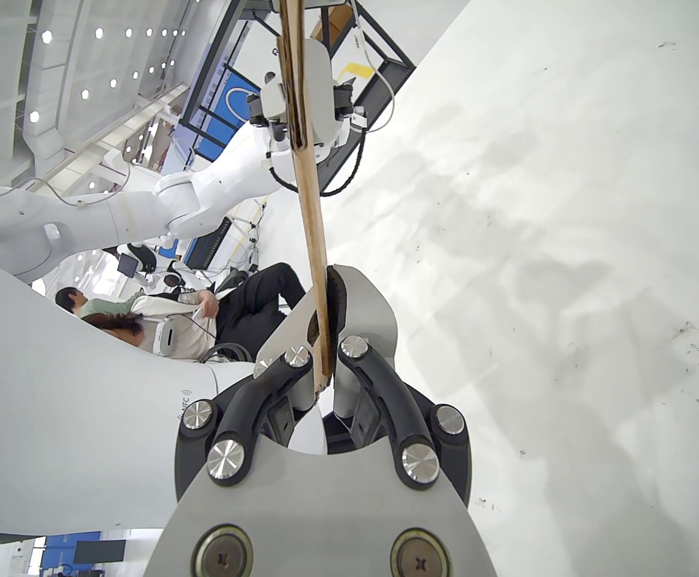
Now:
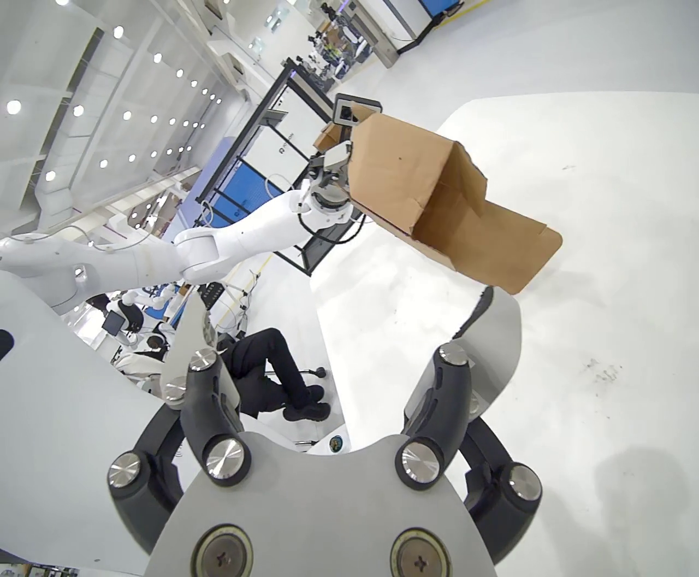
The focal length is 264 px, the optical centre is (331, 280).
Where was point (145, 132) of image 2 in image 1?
[122, 50]
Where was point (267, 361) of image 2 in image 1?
[280, 296]
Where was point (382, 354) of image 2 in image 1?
[397, 301]
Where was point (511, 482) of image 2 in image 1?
on the gripper
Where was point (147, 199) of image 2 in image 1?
[138, 129]
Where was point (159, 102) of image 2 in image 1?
[131, 12]
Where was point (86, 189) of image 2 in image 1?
[73, 126]
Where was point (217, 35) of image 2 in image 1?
out of view
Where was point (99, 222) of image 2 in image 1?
[94, 161]
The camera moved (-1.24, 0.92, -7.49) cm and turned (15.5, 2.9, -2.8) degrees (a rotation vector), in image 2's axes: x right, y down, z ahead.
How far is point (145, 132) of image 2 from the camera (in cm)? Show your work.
Match in image 1: (122, 50)
Lens distortion: too large to triangulate
Estimated depth ~ 457.0 cm
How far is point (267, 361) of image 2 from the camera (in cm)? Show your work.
Match in image 1: (280, 296)
Lens distortion: small
Corrected for the turn = (280, 296) rotated by (-15.5, -2.9, 2.8) degrees = (260, 368)
Shift in x = 260 - 267 = -7 px, too small to triangulate
Estimated depth ~ 126.8 cm
